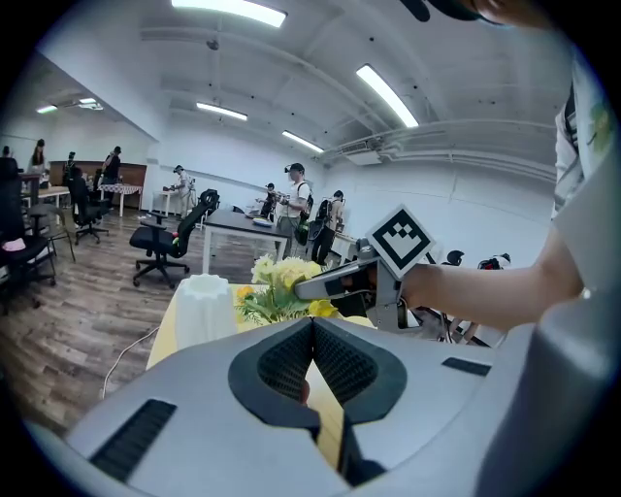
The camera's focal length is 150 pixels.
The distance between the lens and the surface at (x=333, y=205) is 335 cm.
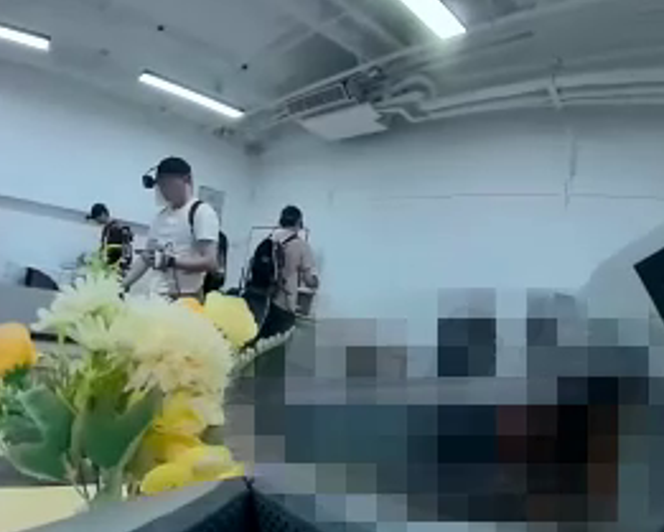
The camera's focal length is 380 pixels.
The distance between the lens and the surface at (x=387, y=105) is 413 cm.
